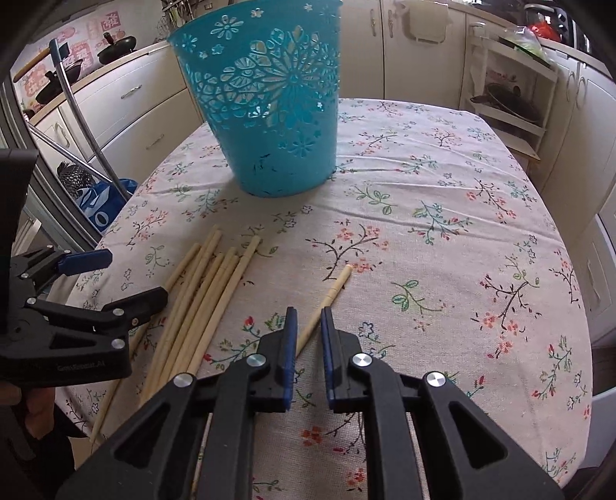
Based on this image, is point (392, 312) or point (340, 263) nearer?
point (392, 312)

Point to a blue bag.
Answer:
(104,204)

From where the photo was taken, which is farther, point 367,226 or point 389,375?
point 367,226

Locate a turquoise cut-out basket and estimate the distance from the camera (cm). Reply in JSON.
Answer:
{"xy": [269, 115], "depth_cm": 13.5}

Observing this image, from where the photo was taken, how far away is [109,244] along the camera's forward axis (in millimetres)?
196

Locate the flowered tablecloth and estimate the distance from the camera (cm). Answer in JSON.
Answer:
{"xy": [442, 184], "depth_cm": 18.5}

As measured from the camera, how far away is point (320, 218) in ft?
0.586

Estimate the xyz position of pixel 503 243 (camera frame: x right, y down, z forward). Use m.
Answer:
(0.152, -0.011, 0.141)

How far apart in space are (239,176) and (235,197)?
2.3cm

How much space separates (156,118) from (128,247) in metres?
1.234

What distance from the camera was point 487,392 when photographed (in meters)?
0.086

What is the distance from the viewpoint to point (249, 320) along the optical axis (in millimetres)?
136

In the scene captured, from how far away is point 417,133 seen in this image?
0.246 meters

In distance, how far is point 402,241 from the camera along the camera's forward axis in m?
0.156

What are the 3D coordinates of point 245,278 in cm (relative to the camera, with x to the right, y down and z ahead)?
(-4.3, 1.4, 15.5)

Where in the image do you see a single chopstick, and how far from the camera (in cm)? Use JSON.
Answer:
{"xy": [337, 287], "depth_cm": 14.1}

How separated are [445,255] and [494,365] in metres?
0.082

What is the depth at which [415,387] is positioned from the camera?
0.067m

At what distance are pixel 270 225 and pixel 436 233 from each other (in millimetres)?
126

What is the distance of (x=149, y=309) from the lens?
0.122 metres

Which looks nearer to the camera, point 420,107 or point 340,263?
point 340,263
